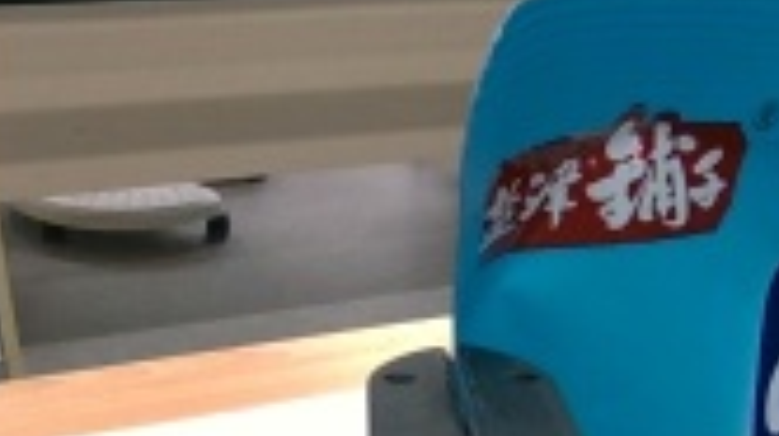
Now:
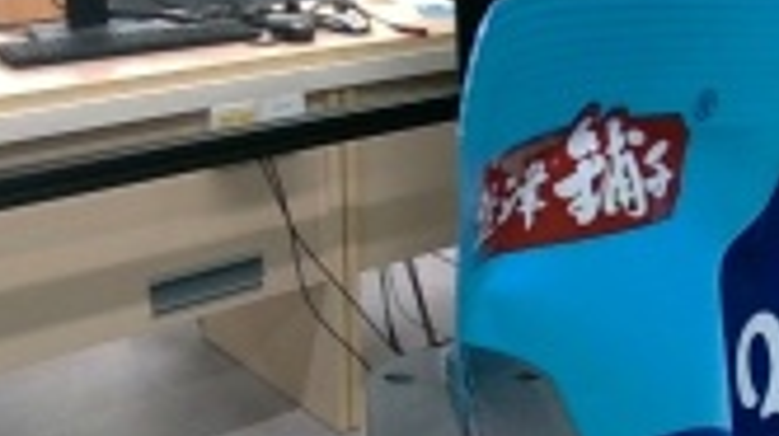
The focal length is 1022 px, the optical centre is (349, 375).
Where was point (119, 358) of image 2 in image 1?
[407, 190]
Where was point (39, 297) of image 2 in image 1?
[375, 102]
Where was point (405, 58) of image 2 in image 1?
out of view
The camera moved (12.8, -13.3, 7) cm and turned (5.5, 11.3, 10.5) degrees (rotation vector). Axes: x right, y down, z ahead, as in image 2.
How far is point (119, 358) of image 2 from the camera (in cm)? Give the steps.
In image 1: (407, 190)
Lens distortion: small
Corrected for the turn = (407, 190) rotated by (-5.5, -11.3, -10.5) degrees = (180, 299)
Disparity in x = 180 - 119 = 61 px
Pixels from centre = 180 - 349 = -169 px
Depth = (focal length * move right - pixels from centre * move ahead) / disparity = (1022 * 12.8 - (-169) * 7) / 61 = (13081.6 - (-1183)) / 61 = 14264.6 / 61 = 233.8 cm
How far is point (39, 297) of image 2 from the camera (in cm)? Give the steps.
In image 1: (375, 102)
Lens distortion: small
Corrected for the turn = (375, 102) rotated by (-5.5, -11.3, -10.5) degrees = (133, 219)
Disparity in x = 133 - 39 = 94 px
Pixels from centre = 133 - 349 = -216 px
Depth = (focal length * move right - pixels from centre * move ahead) / disparity = (1022 * 12.8 - (-216) * 7) / 94 = (13081.6 - (-1512)) / 94 = 14593.6 / 94 = 155.3 cm
